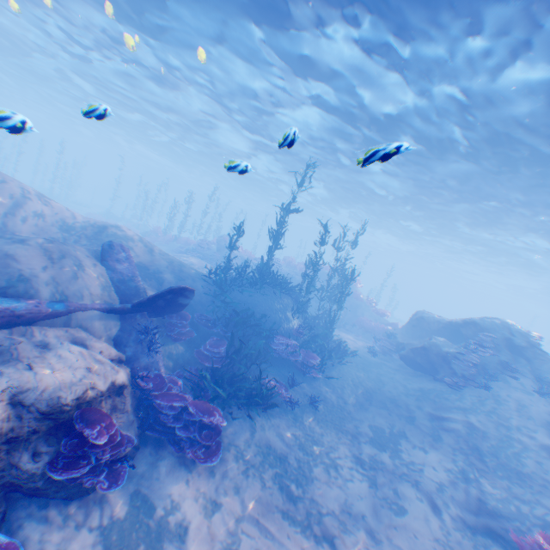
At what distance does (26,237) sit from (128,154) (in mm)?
67606

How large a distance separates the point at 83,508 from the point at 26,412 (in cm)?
219

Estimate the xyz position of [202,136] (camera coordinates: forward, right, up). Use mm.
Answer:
(29609, -7819, 14943)

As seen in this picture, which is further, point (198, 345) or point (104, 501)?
point (198, 345)

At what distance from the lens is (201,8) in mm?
11875

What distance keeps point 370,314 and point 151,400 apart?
1960cm

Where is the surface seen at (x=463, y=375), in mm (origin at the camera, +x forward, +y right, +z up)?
(12000, 8231, -4369)

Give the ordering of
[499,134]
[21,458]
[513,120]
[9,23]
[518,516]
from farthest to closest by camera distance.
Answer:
[9,23]
[499,134]
[513,120]
[518,516]
[21,458]

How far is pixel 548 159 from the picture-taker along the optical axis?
43.5 ft

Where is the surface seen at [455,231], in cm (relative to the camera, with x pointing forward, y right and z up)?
(3009, 1980, 475)

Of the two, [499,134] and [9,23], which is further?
[9,23]

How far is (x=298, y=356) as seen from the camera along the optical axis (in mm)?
11688

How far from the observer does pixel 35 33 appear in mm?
20094

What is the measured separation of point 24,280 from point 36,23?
76.4ft

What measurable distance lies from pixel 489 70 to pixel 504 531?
14.2 m

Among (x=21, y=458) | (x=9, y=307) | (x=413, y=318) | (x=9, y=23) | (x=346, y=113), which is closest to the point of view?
(x=21, y=458)

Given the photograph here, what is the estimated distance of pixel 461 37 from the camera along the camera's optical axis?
29.6 ft

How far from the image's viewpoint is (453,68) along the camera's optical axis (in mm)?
10273

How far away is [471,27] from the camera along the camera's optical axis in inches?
340

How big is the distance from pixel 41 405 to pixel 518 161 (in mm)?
20768

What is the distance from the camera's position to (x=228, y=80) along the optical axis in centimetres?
1677

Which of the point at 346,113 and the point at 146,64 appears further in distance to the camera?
the point at 146,64

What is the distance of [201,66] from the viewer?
16.3 m
